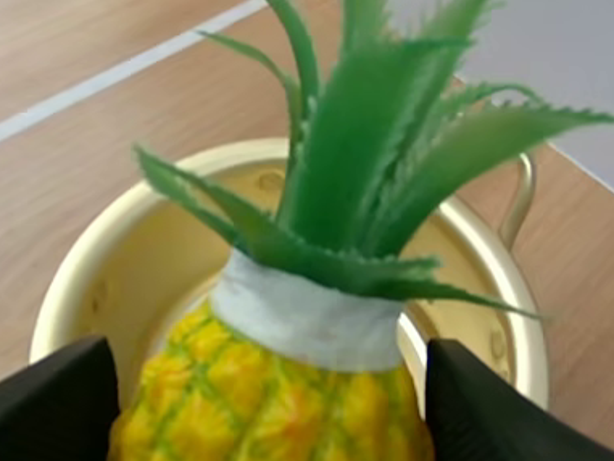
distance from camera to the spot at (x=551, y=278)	0.30 meters
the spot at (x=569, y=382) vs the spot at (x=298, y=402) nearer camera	the spot at (x=298, y=402)
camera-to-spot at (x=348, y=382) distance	0.10 meters
